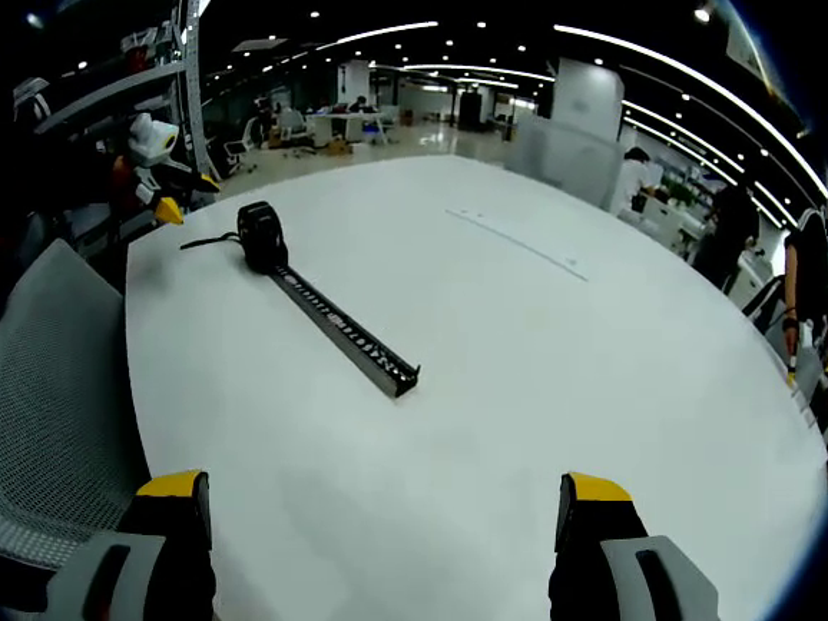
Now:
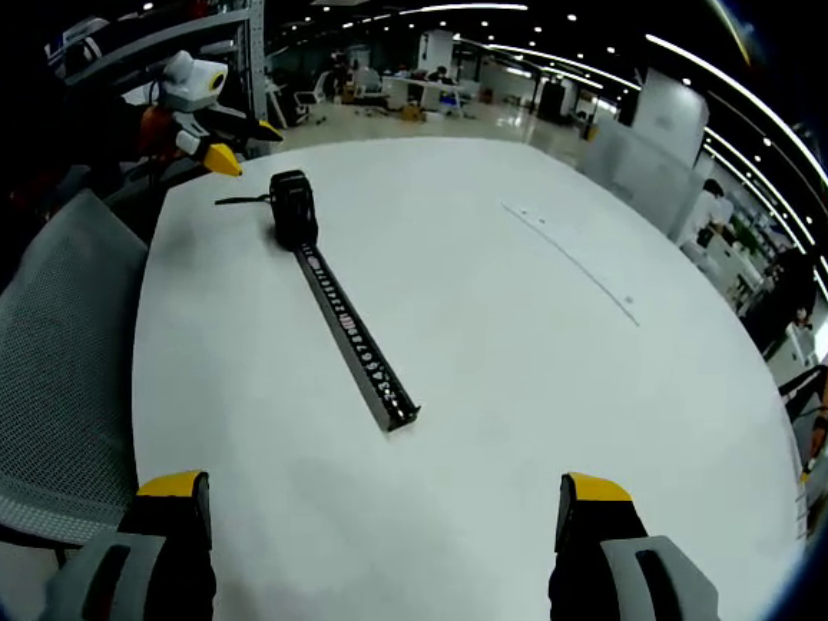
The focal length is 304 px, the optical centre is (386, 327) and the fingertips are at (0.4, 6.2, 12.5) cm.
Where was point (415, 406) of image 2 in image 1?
[414, 370]
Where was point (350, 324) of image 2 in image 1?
[337, 320]
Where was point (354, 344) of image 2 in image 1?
[346, 334]
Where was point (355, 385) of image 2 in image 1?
[354, 366]
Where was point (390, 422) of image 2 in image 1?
[396, 387]
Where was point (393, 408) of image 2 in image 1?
[395, 375]
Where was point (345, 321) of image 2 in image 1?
[333, 318]
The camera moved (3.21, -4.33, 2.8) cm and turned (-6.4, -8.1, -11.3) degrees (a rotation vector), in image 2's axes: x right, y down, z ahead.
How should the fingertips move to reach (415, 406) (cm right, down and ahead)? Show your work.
Match in image 1: (414, 370)
Lens distortion: small
With the camera's turn undone = (414, 370) rotated by (6.4, 8.1, 11.3) degrees = (452, 345)
Parallax in y = 345 - 406 = -61 px
Pixels from centre = 345 - 327 = 18 px
Depth = (focal length · move down - pixels from centre · move ahead) / parallax = (304 · (-4.33) - 18 · 2.8) / (-61) = (-1316.32 - 50.4) / (-61) = -1366.72 / (-61) = 22.4 cm
Right of the camera ≈ 2.1 cm
Down from the camera ≈ 6.0 cm
From the fingertips = (right, down, depth) - fingertips = (2.1, 6.0, 22.4) - (0.4, 6.2, 12.5) = (1.7, -0.2, 9.9) cm
Between the fingers? no
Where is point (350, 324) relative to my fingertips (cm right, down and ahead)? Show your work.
Match in image 1: (337, 320)
Lens distortion: small
With the camera's turn undone = (337, 320) rotated by (6.4, 8.1, 11.3) degrees = (386, 281)
Parallax in y = 281 - 324 = -43 px
Pixels from centre = 281 - 327 = -46 px
Depth = (focal length · move down - pixels from centre · move ahead) / parallax = (304 · (-4.33) - (-46) · 2.8) / (-43) = (-1316.32 - (-128.8)) / (-43) = -1187.52 / (-43) = 27.6 cm
Right of the camera = (x - centre x) · depth / focal length = (350 - 386) · 27.6 / 304 = -3.3 cm
Down from the camera = (y - centre y) · depth / focal length = (324 - 327) · 27.6 / 304 = -0.3 cm
From the fingertips = (right, down, depth) - fingertips = (-3.3, -0.3, 27.6) - (0.4, 6.2, 12.5) = (-3.7, -6.5, 15.1) cm
Between the fingers? no
